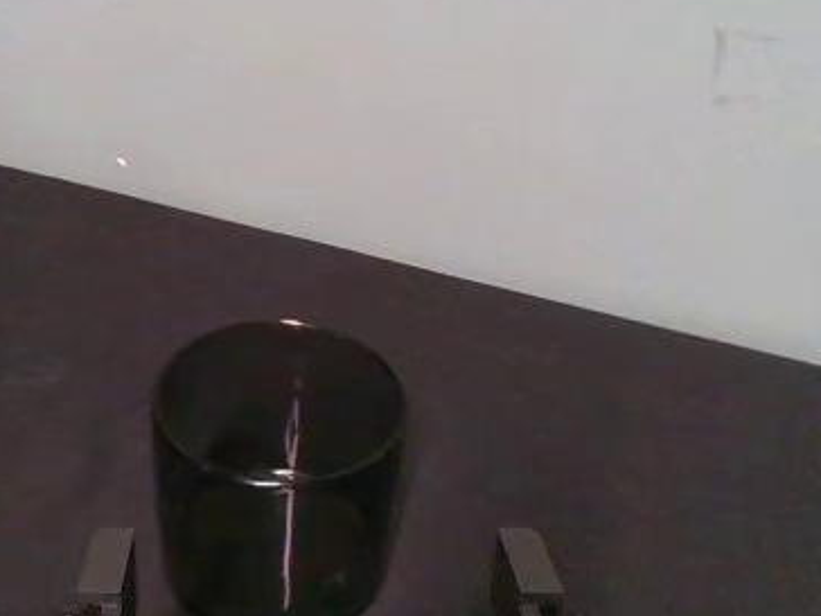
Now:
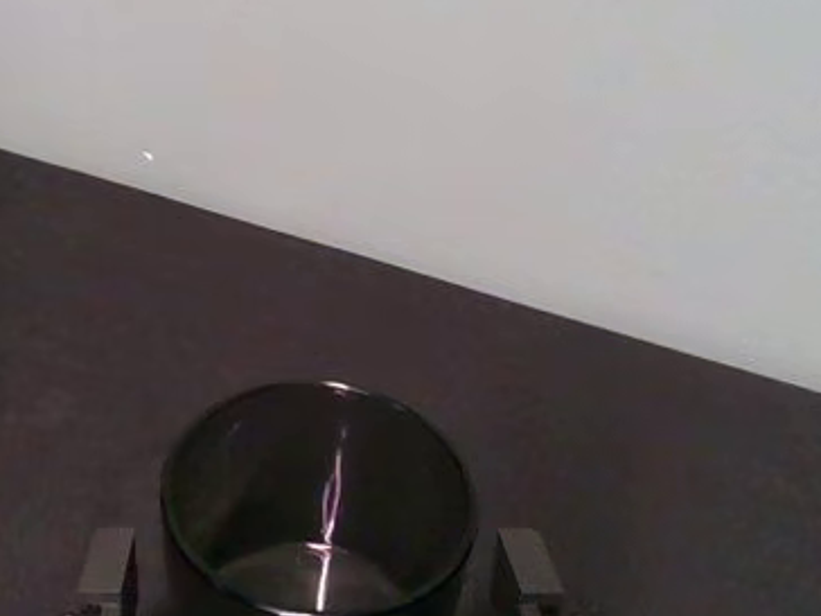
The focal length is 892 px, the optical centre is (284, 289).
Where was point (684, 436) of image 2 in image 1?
[597, 379]
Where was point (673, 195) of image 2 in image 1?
[581, 174]
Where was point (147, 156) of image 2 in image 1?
[122, 162]
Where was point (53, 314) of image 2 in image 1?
[42, 298]
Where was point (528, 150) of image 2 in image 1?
[457, 140]
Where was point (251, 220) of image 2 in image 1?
[217, 215]
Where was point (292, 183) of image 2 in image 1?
[252, 180]
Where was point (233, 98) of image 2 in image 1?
[197, 105]
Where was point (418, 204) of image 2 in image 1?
[364, 193]
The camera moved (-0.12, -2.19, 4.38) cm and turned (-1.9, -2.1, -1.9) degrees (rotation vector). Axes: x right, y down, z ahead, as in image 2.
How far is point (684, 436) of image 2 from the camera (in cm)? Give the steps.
Same point in image 1: (597, 379)
Lens distortion: small
Without the rotation = (597, 379) rotated by (1.9, 2.1, 1.9) degrees = (630, 361)
Disparity in y = 361 − 436 = -75 px
Pixels from centre = 361 − 289 = 72 px
Depth = (focal length × move down − pixels from centre × move ahead) ÷ disparity = (892 × (-2.19) − 72 × 4.38) ÷ (-75) = (-1953.48 − 315.36) ÷ (-75) = -2268.84 ÷ (-75) = 30.3 cm
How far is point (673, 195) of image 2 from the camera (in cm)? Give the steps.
Same point in image 1: (581, 174)
Lens distortion: small
Without the rotation = (581, 174) rotated by (1.9, 2.1, 1.9) degrees = (624, 153)
Disparity in x = 624 − 673 = -49 px
Pixels from centre = 624 − 284 = 340 px
Depth = (focal length × move right − pixels from centre × move ahead) ÷ disparity = (892 × (-0.12) − 340 × 4.38) ÷ (-49) = (-107.04 − 1489.2) ÷ (-49) = -1596.24 ÷ (-49) = 32.6 cm
